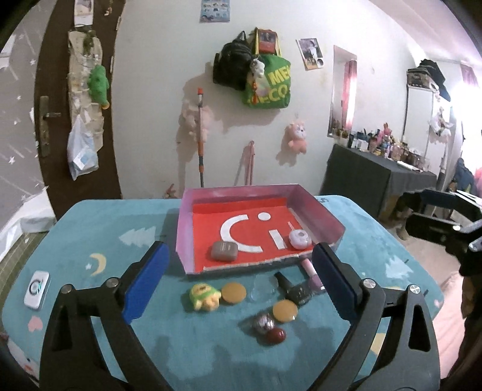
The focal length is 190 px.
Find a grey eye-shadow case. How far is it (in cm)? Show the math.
Location: (223, 250)
Opposite edges: (210, 249), (238, 253)
Size in the image = sqrt((238 - 210)^2 + (253 - 249)^2) = 28 px
Real size: about 5.2 cm
Depth = focal length * real size / size in the image = 190 * 5.2 / 28 = 35.3 cm
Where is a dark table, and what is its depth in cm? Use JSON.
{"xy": [377, 180], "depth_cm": 102.3}
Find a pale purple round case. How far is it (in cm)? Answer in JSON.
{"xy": [299, 239], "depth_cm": 35.9}
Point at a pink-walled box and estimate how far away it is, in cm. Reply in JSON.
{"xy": [328, 221], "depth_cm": 38.1}
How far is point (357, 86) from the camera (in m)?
1.283
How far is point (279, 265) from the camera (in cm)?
31.4
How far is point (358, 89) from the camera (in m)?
1.297
